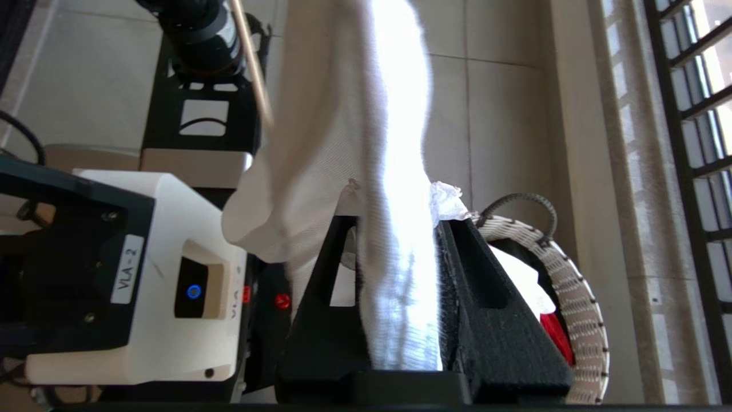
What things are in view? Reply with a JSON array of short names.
["white cloth", "black gripper fingers", "woven basket", "black and white robot parts", "tiled floor", "window bars"]
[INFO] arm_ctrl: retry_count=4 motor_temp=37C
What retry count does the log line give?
4
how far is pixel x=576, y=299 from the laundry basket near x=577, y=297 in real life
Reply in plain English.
A straight line from the laundry basket near x=577, y=297 to pixel x=576, y=299 would be 4mm long.
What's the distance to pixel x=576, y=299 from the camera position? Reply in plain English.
The range from the camera to pixel x=576, y=299 is 669mm.
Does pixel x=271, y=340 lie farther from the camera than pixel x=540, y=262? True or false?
False.
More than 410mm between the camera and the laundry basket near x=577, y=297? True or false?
True.
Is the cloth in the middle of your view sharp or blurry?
The cloth is blurry, apparently from motion.
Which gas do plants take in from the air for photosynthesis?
Carbon dioxide
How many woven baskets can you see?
Just one
